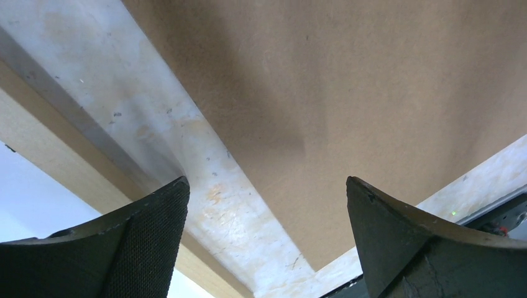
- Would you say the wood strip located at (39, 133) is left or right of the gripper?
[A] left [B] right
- A
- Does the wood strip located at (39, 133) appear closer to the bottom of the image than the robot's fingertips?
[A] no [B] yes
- A
